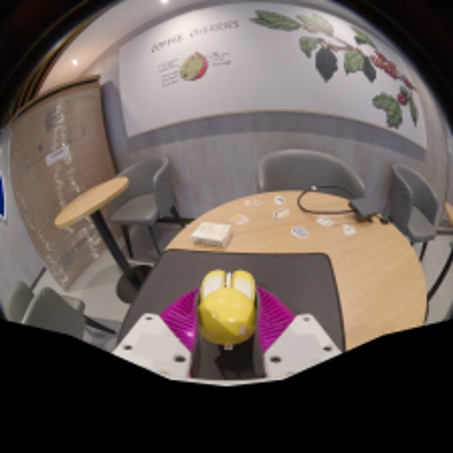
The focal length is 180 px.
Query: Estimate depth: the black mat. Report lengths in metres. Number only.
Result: 0.222
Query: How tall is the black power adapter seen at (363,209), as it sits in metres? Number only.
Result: 0.039
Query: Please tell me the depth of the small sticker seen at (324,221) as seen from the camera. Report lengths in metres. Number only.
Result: 0.342
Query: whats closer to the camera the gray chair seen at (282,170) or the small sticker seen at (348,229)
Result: small sticker
